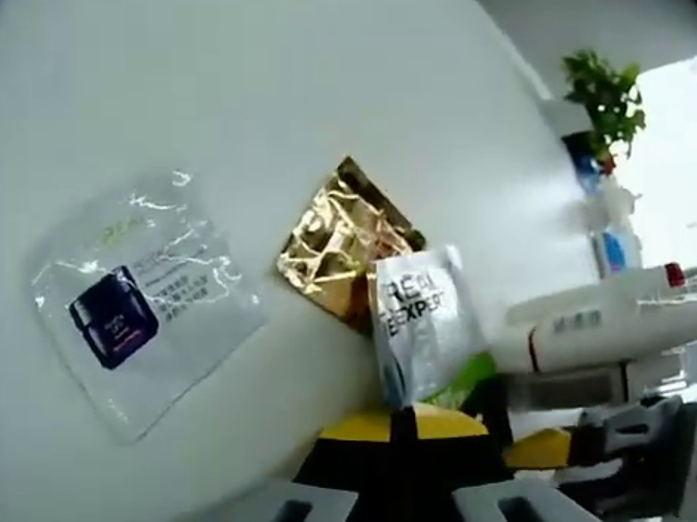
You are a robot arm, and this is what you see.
> Camera-wise, the spot at pixel (552, 312) or the spot at pixel (417, 331), which is closer?
spot at pixel (417, 331)
> Camera-wise, the spot at pixel (414, 169) or the spot at pixel (625, 329), which is closer?
spot at pixel (625, 329)
> Camera-wise, the spot at pixel (654, 245) or the spot at pixel (485, 269), which is closer?
spot at pixel (485, 269)
> distance camera the spot at pixel (490, 211)
Measure in cm. A rough figure will do.
23
> In the actual world, the spot at pixel (414, 169) is how far from the spot at pixel (485, 269), in cm? A rough figure will do.
8
